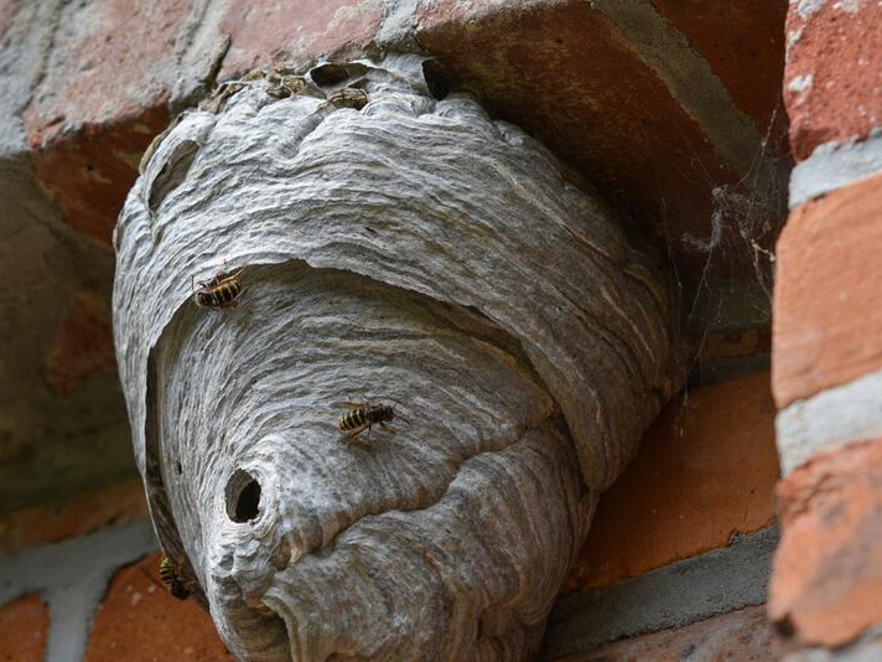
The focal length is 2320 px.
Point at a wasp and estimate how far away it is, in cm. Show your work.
Location: (364, 418)
Edge pixels: (337, 420), (400, 417)
Size in the image = √((400 - 337)² + (420 - 417)²) = 63 px
Physical size ≈ 1.8 cm
Distance from the camera = focal length × physical size / size in the image = 2320 × 1.8 / 63 = 66.3 cm
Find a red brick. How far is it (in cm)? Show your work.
Location: (686, 485)
Edge pixels: (577, 589), (771, 401)
Size in the image = √((771 - 577)² + (589 - 401)²) = 270 px
Physical size ≈ 8.1 cm
Distance from the camera = focal length × physical size / size in the image = 2320 × 8.1 / 270 = 69.6 cm
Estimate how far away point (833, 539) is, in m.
0.476
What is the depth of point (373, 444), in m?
0.654
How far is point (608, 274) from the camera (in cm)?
68.9
